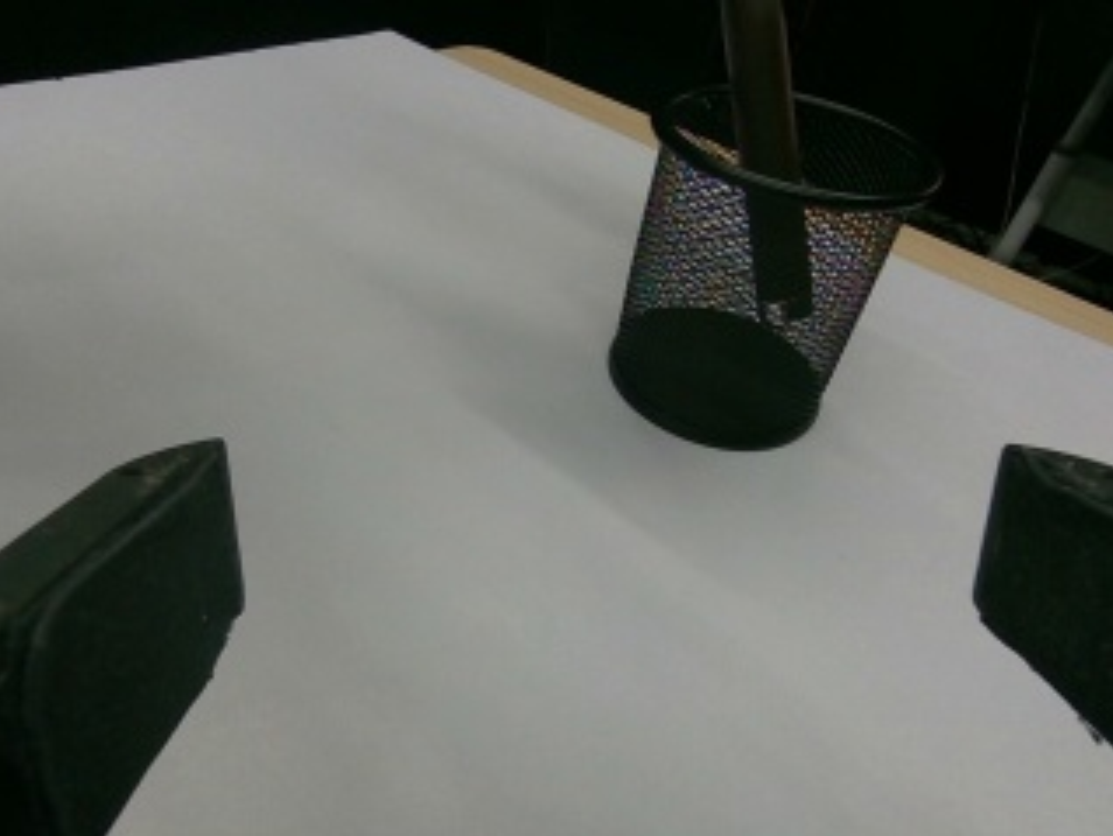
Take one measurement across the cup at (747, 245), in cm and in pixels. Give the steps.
Physical size ≈ 12.4 cm
Edge pixels: (658, 424), (819, 102)
Size in pixels = √((819 - 658)² + (424 - 102)²) = 360 px
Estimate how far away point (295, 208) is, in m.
0.362
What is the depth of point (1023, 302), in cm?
41.4
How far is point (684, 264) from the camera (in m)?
0.238
